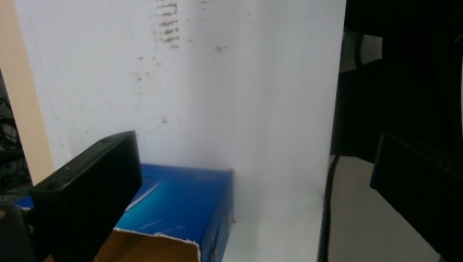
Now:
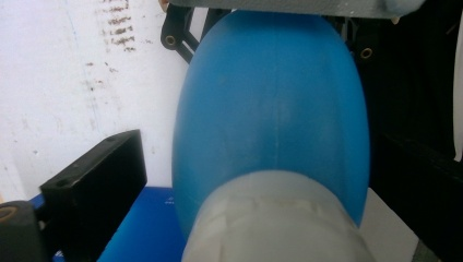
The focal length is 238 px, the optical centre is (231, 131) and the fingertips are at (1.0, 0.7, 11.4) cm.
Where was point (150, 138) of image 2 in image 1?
[184, 123]
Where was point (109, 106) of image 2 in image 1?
[152, 94]
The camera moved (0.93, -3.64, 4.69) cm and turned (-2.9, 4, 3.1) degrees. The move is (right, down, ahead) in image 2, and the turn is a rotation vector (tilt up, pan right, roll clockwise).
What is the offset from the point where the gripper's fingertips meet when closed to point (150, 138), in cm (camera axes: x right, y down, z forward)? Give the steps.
In image 1: (184, 123)
Lens distortion: small
With the camera's turn undone = (184, 123) rotated by (2.9, -4, -3.1) degrees = (166, 114)
Disparity in y = 114 - 138 = -24 px
Pixels from centre = 114 - 131 = -17 px
Depth = (focal length * move down - pixels from centre * move ahead) / disparity = (238 * (-3.64) - (-17) * 4.69) / (-24) = (-866.32 - (-79.73)) / (-24) = -786.59 / (-24) = 32.8 cm
Right of the camera ~ -11.3 cm
Down from the camera ~ 0.9 cm
From the fingertips = (right, down, depth) - fingertips = (-11.3, 0.9, 32.8) - (1.0, 0.7, 11.4) = (-12.3, 0.2, 21.4) cm
If I closed now, would that point be between the fingertips? no
